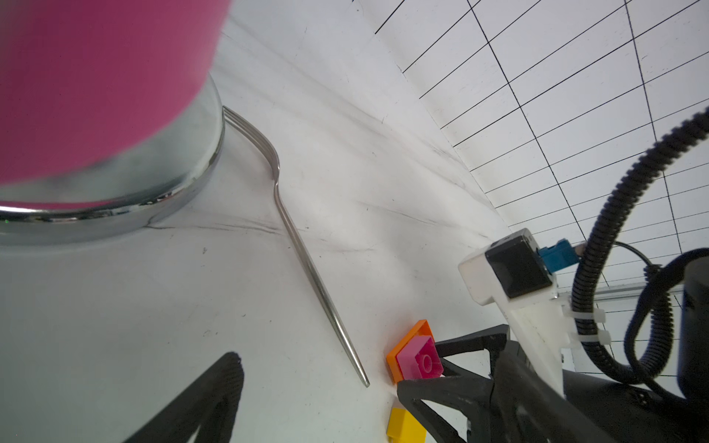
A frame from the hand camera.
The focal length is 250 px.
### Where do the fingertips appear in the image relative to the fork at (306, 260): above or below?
below

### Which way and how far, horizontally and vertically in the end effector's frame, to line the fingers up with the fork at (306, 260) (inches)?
1.8 left; 0.9 down

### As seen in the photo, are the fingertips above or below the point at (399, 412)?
above

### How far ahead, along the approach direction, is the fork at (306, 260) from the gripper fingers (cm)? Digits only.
9.7

